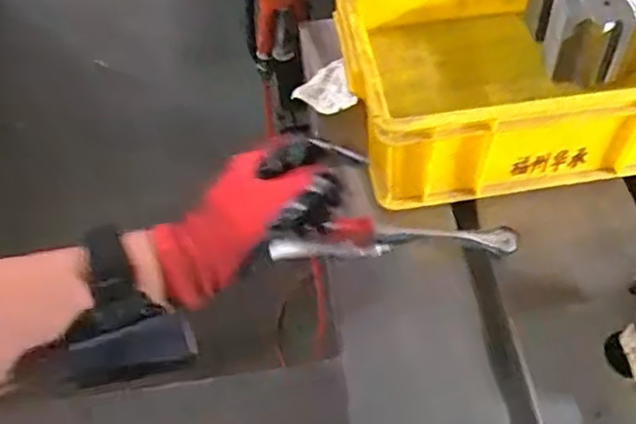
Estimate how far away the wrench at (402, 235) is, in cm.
59.4
